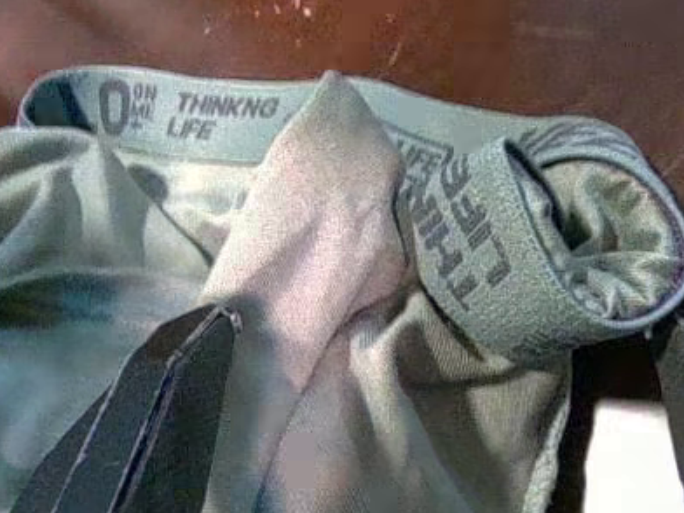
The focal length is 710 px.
Q1. Which sits closer to the camera, the point at (x=529, y=379) or the point at (x=171, y=306), in this frame?
A) the point at (x=171, y=306) B) the point at (x=529, y=379)
A1. B

Q2. How far back from the lens is the point at (x=131, y=164)?
A) 363 mm B) 221 mm
A2. B

Q3. Let me check the distance from the point at (x=471, y=27) to the point at (x=198, y=501).
A) 74 mm B) 322 mm C) 154 mm D) 671 mm
A3. C

Q4. how far apart the point at (x=302, y=278) and the point at (x=297, y=358)
A4. 14 mm

Q5. Now determine: the point at (x=297, y=358) or the point at (x=471, y=27), which is farther from the camera?
A) the point at (x=297, y=358) B) the point at (x=471, y=27)
A5. B

Q6. What's the range from the camera to the point at (x=302, y=278)?
A) 123 mm B) 85 mm C) 179 mm D) 261 mm
A6. A

